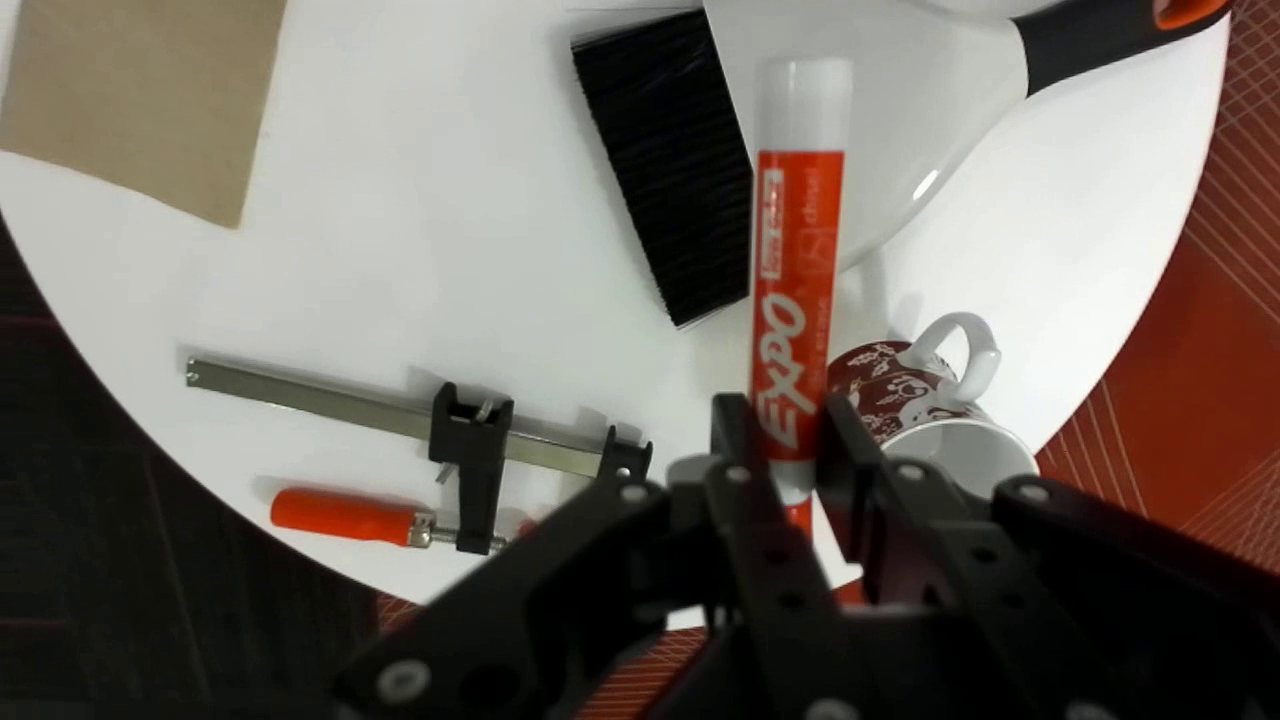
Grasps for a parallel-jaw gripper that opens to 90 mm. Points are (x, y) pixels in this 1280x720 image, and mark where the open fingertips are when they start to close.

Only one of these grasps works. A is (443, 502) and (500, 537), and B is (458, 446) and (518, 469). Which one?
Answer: A

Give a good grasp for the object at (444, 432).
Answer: [[414, 433], [559, 480]]

